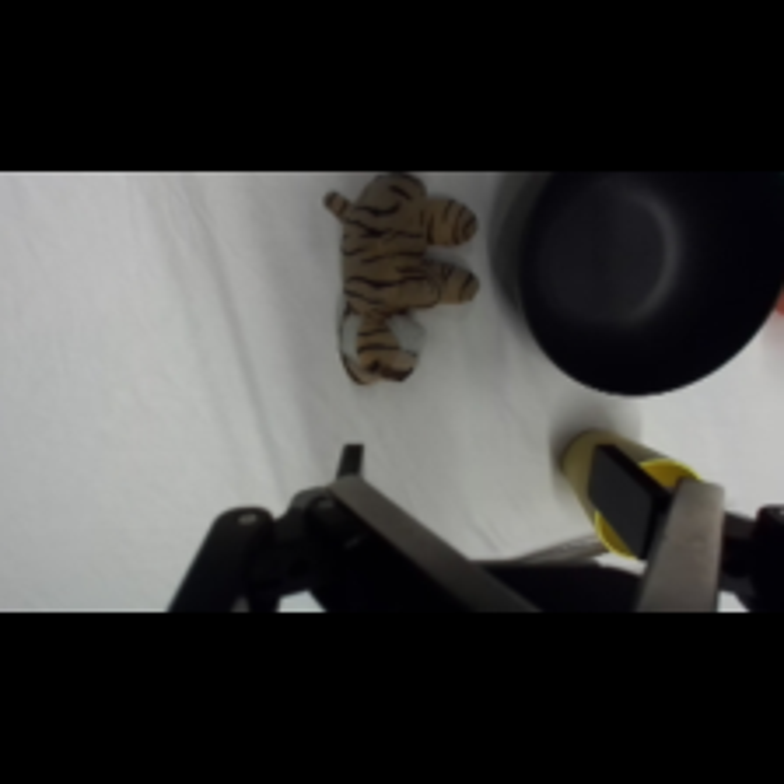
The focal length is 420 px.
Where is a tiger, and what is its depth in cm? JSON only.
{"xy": [400, 271], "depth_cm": 26.0}
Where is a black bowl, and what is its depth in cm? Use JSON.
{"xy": [638, 281], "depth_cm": 32.7}
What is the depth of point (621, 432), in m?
0.365
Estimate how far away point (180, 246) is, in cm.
30.9
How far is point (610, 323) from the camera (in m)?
0.334
